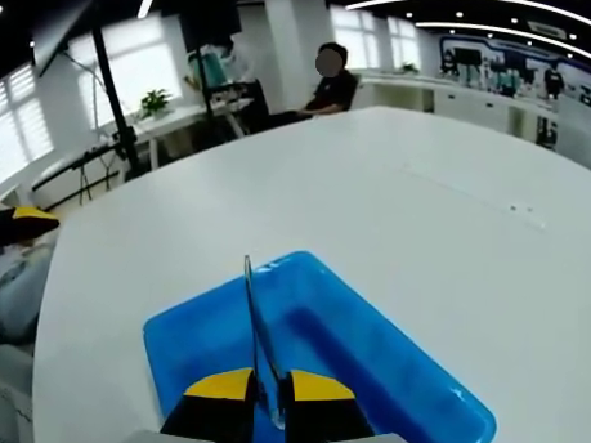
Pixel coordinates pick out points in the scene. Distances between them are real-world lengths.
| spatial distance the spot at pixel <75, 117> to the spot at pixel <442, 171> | 411.9 centimetres |
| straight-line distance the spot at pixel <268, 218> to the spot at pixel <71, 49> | 425.3 centimetres |
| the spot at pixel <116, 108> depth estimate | 68.7 centimetres |
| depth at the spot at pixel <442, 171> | 41.7 centimetres |
